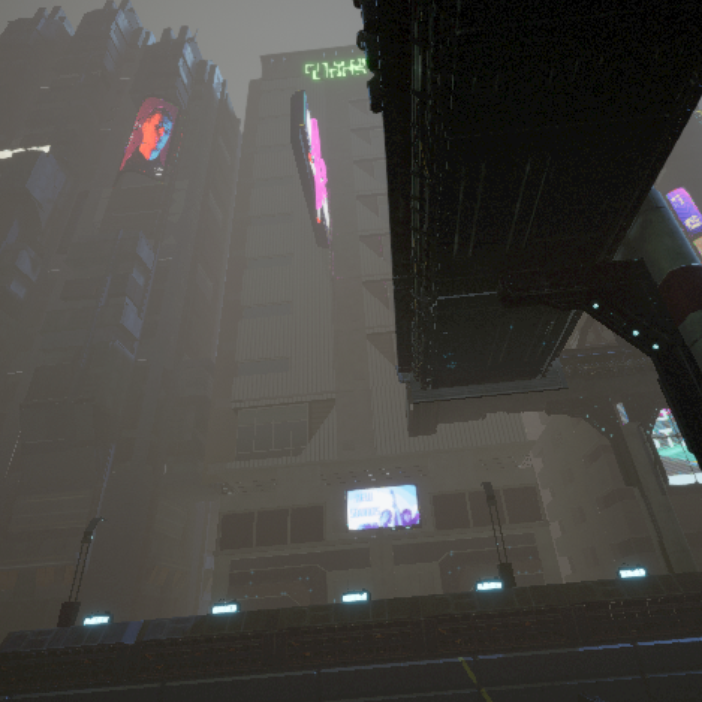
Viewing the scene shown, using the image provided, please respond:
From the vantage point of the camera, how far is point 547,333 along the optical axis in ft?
46.8

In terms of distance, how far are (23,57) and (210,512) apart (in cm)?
6913

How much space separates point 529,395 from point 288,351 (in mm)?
23463

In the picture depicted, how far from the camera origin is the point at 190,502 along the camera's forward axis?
4768 cm

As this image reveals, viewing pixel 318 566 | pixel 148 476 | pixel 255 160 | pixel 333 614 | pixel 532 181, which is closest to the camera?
pixel 532 181

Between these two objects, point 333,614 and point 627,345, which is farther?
point 627,345

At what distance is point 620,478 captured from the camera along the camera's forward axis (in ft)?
103

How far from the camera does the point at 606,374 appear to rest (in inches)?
974

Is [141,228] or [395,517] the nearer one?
[395,517]

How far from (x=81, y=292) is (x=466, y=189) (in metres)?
45.6

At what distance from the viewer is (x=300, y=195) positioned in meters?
53.3

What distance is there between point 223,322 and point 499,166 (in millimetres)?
44185

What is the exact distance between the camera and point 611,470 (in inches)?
1250

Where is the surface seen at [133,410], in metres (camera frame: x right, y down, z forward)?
(-18.63, 4.95, 42.95)

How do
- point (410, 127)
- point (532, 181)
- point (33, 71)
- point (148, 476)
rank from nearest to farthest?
point (410, 127)
point (532, 181)
point (148, 476)
point (33, 71)

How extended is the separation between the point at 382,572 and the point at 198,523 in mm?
23712

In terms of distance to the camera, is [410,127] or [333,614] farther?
[333,614]

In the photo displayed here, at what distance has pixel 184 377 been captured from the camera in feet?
155

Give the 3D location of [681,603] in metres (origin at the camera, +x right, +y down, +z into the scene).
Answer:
(13.22, 9.97, 19.54)

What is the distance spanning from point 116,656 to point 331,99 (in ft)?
202

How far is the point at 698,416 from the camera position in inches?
374

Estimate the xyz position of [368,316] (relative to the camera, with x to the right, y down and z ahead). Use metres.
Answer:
(1.79, -3.38, 44.72)

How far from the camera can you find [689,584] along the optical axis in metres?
20.0
